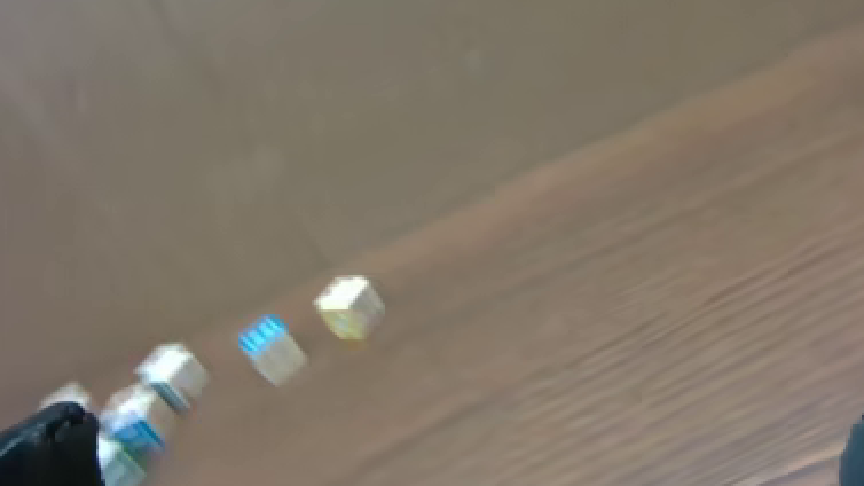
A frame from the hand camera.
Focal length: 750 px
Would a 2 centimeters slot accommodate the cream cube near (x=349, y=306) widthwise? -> no
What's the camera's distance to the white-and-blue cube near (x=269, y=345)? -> about 51.6 centimeters
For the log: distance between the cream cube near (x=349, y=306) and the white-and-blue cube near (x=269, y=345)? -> about 6.2 centimeters
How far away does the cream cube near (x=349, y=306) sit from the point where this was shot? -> about 51.6 centimeters
